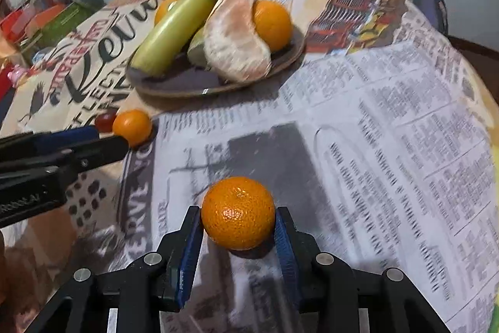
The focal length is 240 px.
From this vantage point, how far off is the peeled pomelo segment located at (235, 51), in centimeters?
16.6 cm
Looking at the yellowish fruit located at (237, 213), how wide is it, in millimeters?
35 mm
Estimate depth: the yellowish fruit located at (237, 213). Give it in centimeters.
10.2 cm
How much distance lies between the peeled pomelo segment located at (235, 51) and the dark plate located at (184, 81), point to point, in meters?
0.070 m
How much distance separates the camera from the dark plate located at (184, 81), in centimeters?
21.6 cm
